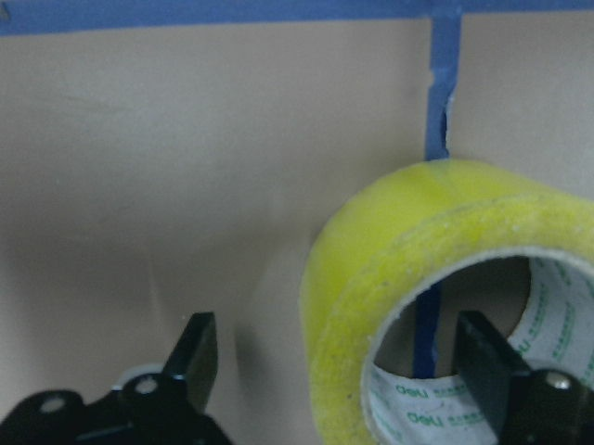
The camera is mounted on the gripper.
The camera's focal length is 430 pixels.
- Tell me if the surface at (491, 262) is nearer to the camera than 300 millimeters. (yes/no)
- Yes.
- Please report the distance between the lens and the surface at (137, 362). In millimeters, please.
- 172 millimeters.
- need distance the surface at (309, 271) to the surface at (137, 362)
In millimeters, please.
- 80 millimeters.
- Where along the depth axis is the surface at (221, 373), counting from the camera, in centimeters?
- 18 centimeters.
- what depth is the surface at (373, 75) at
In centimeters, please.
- 14 centimeters.
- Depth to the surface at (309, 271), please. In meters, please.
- 0.15 meters.
